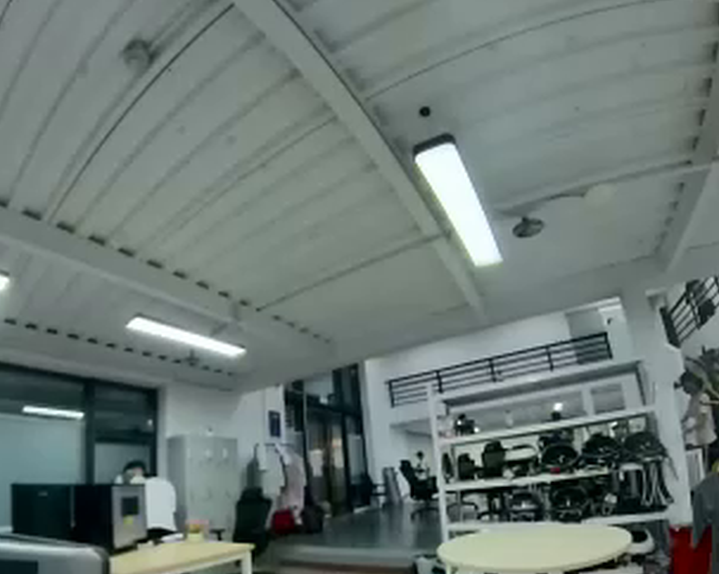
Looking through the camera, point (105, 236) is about 221.2 centimeters away.
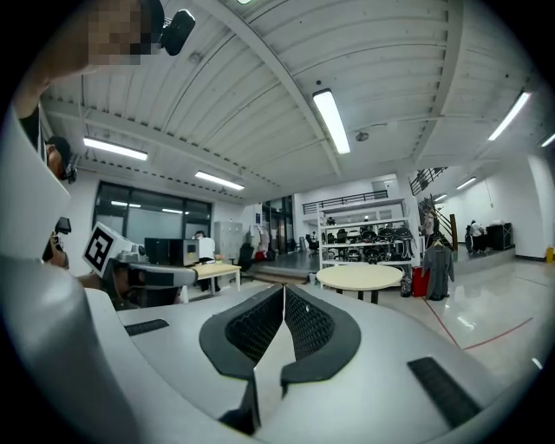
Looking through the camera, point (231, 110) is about 136.7 centimeters away.
